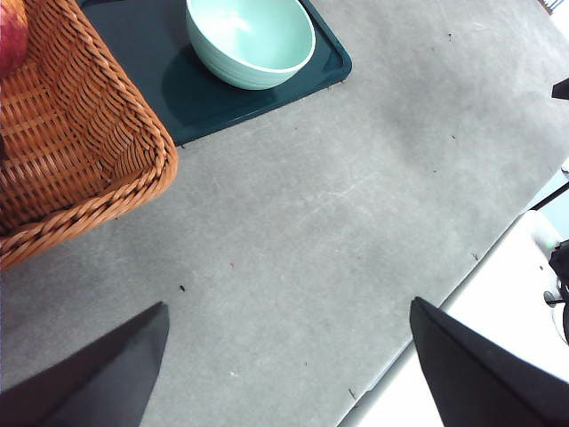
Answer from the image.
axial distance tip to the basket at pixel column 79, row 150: 7.5 inches
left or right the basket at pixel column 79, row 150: left
